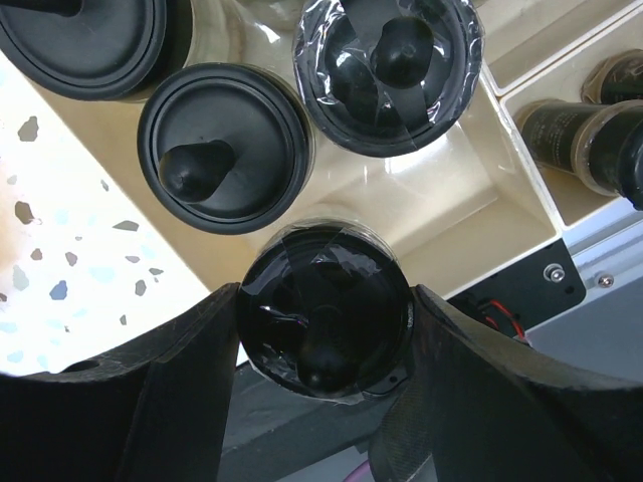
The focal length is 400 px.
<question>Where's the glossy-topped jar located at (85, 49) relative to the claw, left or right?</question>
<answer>To center on the glossy-topped jar located at (85, 49), the arm must translate left.</answer>
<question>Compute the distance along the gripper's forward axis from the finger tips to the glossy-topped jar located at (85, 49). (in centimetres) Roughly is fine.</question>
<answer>Only counting the approach direction, the glossy-topped jar located at (85, 49) is forward of the fingertip plane by 5 cm.</answer>
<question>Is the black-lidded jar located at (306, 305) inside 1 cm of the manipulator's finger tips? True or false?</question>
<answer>False.</answer>
